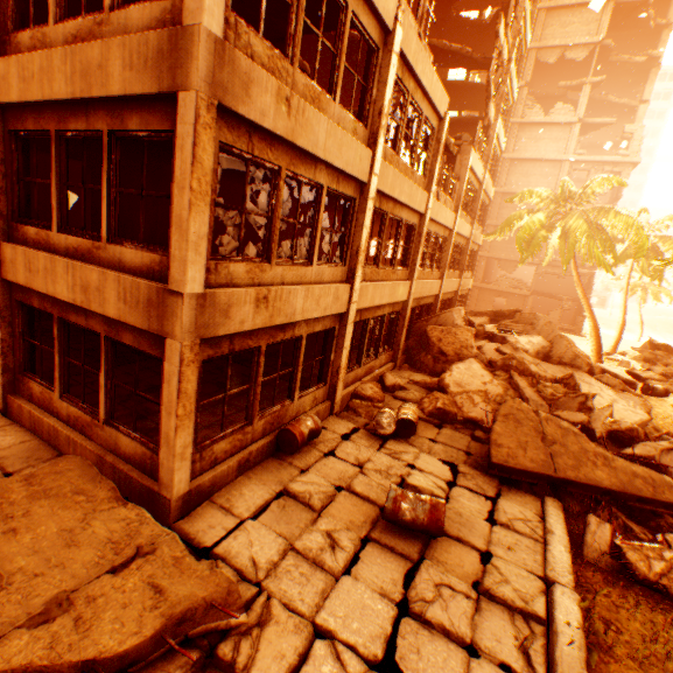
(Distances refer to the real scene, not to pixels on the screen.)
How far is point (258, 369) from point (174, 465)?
2.12 m

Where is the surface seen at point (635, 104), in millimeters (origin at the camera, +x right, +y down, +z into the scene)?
(27883, -21705, 35060)

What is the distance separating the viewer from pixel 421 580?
5.14m

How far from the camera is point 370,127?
823cm

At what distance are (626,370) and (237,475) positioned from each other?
20.3 m

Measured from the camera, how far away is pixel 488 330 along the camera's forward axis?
15.8 m

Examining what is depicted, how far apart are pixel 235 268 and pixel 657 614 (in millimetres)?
8032

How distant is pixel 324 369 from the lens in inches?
370

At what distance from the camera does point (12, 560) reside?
4.02 m

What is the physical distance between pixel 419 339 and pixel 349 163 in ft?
29.7

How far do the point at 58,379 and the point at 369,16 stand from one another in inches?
354

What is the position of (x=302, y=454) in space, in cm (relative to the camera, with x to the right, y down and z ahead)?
(-70, 244, 776)

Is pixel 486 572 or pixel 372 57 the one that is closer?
pixel 486 572

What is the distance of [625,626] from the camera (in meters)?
5.29

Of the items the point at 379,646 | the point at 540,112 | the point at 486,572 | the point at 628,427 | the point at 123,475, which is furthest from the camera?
the point at 540,112

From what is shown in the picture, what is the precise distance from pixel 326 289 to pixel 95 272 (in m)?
4.21

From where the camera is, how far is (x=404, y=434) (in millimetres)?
9349

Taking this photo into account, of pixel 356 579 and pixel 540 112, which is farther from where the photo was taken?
pixel 540 112

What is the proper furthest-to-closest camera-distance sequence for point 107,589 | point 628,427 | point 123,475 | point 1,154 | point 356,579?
1. point 628,427
2. point 1,154
3. point 123,475
4. point 356,579
5. point 107,589

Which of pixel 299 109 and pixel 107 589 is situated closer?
pixel 107 589

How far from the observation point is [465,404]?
1090 cm

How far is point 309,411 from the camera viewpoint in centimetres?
900

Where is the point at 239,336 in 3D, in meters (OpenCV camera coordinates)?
(-1.59, 0.00, 6.08)
